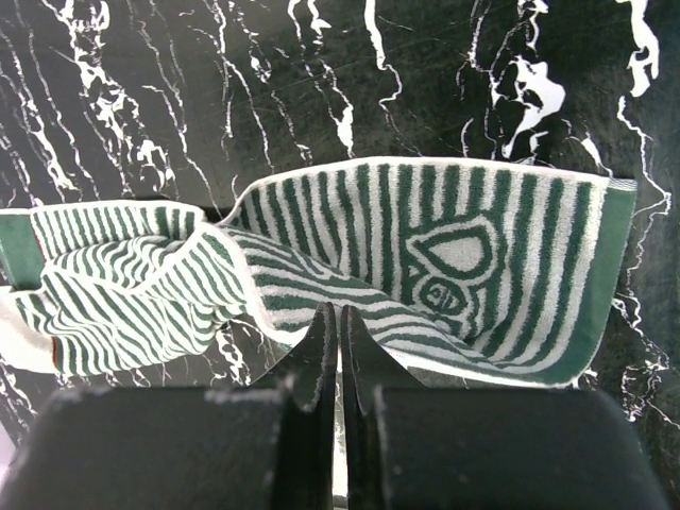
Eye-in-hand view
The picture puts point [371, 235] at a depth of 31.9 centimeters.
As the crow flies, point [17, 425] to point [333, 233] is 30.0 centimeters.
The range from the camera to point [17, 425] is 3.2 centimeters.
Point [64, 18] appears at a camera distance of 35.3 centimeters.
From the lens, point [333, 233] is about 33.0 centimeters away.
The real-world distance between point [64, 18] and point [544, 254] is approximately 43.2 centimeters.
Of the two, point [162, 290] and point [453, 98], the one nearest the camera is point [453, 98].
